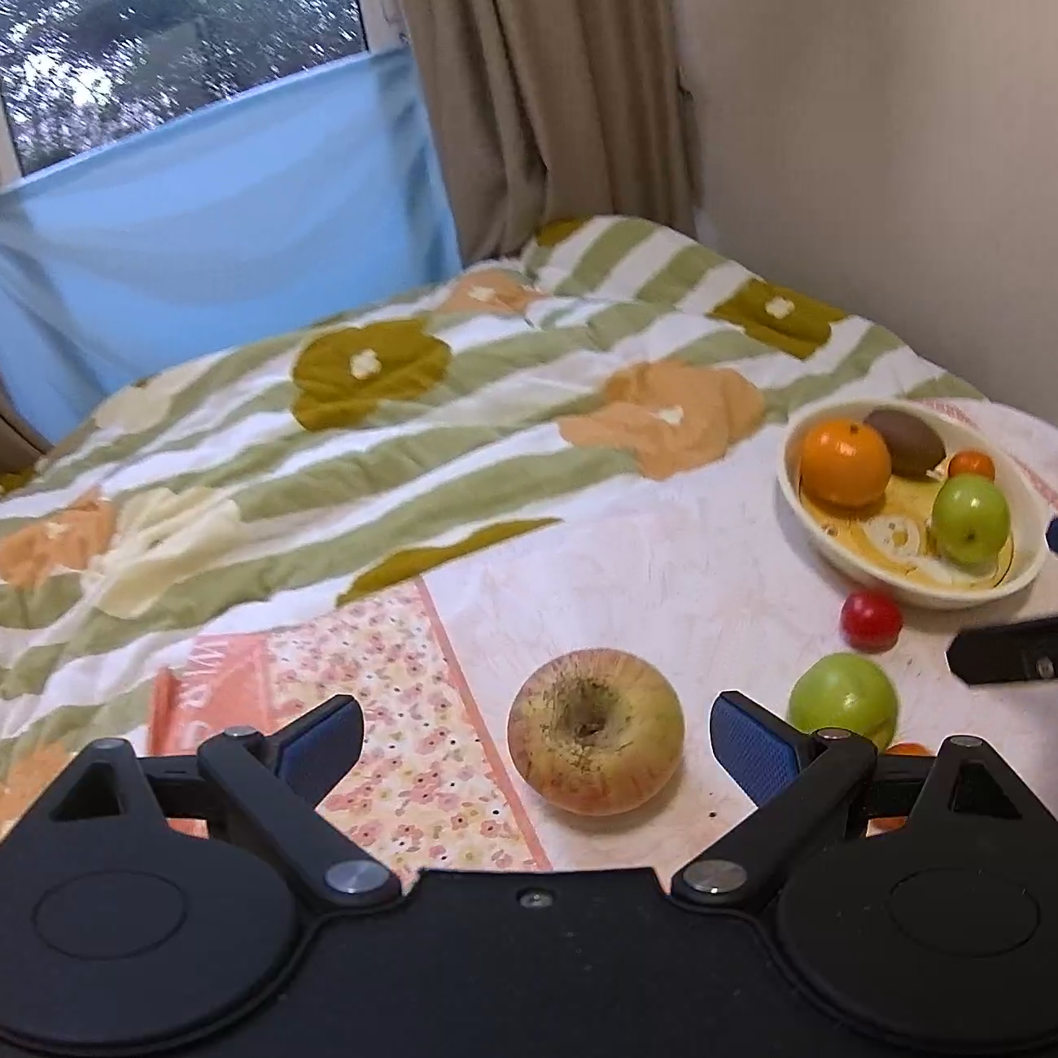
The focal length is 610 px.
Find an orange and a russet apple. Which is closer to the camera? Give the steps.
Orange: at (842, 453), depth ≈ 34.1 cm
Russet apple: at (594, 725), depth ≈ 23.1 cm
Compare the depths: 23.1 < 34.1
Closer: russet apple
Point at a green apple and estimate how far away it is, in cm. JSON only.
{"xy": [847, 692], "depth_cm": 23.5}
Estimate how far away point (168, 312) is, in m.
1.122
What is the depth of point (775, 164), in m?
1.035
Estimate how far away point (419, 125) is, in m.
1.130
